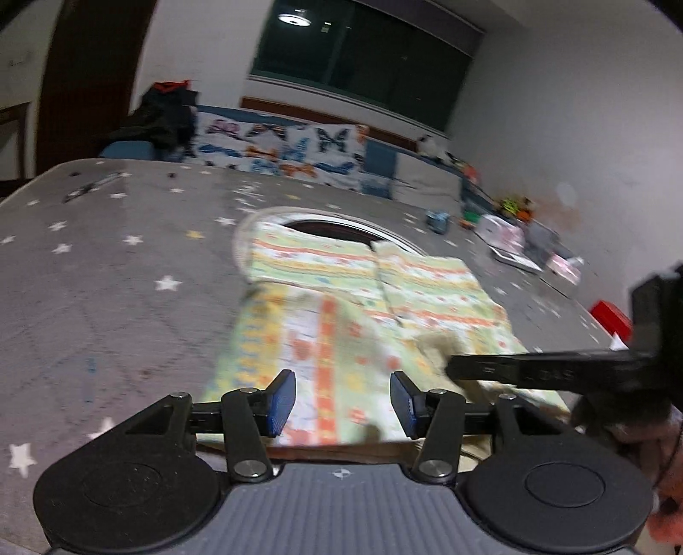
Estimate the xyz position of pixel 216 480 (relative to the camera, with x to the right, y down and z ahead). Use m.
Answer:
(-0.025, 0.036, 0.052)

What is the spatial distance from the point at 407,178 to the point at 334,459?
7.459 feet

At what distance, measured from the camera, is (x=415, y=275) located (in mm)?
434

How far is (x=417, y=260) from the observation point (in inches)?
18.75

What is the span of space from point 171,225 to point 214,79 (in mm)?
1962

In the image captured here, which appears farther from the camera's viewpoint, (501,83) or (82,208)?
(501,83)

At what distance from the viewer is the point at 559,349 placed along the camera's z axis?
1.281ft

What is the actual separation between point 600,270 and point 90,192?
2322mm

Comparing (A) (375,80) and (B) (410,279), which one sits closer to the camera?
(B) (410,279)

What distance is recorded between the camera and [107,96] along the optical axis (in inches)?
55.25

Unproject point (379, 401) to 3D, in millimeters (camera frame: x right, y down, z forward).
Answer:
(23, 64, 195)

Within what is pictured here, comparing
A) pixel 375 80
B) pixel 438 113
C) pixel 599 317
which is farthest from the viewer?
pixel 438 113

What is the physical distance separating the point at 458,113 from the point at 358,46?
125.0 cm

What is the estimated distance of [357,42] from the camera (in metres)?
2.194

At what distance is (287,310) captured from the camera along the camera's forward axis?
0.684ft

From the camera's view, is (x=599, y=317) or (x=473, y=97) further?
(x=473, y=97)

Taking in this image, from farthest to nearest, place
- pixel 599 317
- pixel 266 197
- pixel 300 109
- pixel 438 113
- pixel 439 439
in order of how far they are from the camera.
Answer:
pixel 438 113 → pixel 300 109 → pixel 599 317 → pixel 266 197 → pixel 439 439

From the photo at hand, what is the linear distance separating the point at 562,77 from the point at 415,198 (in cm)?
169.5

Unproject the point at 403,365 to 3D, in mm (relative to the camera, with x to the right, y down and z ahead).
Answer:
(41, 44, 214)

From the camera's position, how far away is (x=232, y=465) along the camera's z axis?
0.195ft

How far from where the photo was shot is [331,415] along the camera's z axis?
0.178 meters

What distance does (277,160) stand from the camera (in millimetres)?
1796

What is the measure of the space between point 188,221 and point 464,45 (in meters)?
3.568
